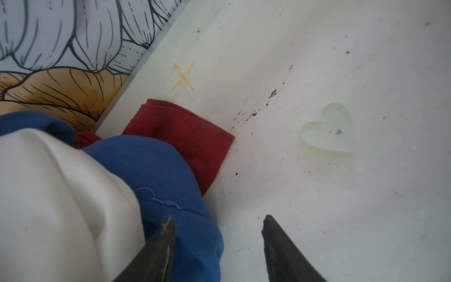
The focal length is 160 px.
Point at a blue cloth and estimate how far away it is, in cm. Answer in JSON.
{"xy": [143, 160], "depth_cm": 12.0}
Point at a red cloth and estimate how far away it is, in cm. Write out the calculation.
Location: (162, 120)
Opposite edges: (139, 109), (220, 167)
Apparent size = √((220 - 139)² + (167 - 109)²) = 100 px
Actual size ≈ 10.7 cm
Depth = focal length · actual size / apparent size = 160 · 10.7 / 100 = 17.1 cm
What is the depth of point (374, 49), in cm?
10.5
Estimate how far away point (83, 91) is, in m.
0.21
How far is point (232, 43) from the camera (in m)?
0.14
